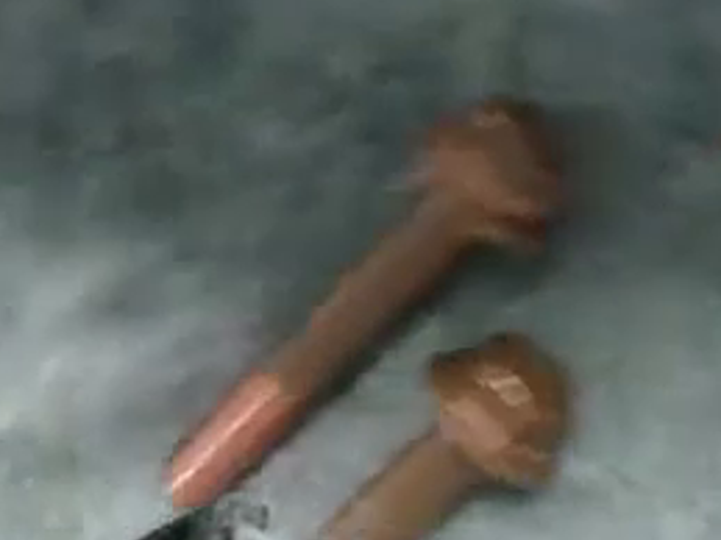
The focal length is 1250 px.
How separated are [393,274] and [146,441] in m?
0.05

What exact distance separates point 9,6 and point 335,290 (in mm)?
69

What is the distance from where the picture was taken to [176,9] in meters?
0.18

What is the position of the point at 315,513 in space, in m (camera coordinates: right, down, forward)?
(-0.006, 0.036, 0.181)

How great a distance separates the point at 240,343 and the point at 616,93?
0.207 ft

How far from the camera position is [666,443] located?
0.16 meters

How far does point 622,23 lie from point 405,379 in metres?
0.05

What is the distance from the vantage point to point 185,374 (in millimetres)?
186

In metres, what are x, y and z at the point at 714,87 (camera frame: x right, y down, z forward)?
(0.042, -0.021, 0.154)

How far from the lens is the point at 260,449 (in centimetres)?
17.9

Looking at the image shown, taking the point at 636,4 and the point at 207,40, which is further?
the point at 207,40

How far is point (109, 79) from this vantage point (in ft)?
0.61

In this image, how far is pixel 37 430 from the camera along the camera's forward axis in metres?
0.20

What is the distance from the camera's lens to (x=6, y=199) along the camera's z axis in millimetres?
195

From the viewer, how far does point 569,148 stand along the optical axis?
0.530 ft

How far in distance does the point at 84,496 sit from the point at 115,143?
0.06 meters

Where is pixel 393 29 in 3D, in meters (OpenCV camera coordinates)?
(0.004, -0.032, 0.168)

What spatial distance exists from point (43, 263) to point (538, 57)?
0.271 ft

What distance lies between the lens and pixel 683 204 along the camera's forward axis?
157mm

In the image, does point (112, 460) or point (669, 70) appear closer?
point (669, 70)
